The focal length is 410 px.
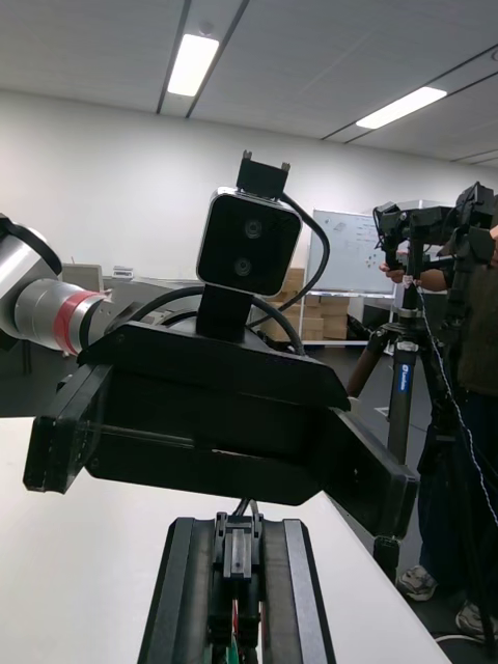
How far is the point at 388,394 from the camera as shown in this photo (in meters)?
3.71

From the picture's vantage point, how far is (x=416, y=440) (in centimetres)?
261.0

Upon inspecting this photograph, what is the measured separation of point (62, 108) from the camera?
4236 millimetres

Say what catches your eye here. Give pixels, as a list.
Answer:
- harness (233, 654)

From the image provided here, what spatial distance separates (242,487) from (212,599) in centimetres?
9.6

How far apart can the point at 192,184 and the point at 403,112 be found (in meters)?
2.37

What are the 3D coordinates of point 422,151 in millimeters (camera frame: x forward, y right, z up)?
(5382, 2390, 2413)

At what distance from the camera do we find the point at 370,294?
15.463 ft

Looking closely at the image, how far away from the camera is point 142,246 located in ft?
15.03

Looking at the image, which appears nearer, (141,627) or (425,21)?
(141,627)

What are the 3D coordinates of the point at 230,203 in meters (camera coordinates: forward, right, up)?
(0.177, -0.005, 0.056)

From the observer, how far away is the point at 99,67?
11.919 feet

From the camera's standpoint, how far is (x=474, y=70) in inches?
131.37

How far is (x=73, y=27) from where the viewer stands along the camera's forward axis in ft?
9.99

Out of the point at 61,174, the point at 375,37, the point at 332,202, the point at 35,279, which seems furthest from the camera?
the point at 332,202

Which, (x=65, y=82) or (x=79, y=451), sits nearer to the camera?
(x=79, y=451)

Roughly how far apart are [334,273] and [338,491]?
179.87 inches

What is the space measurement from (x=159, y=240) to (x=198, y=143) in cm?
121.1
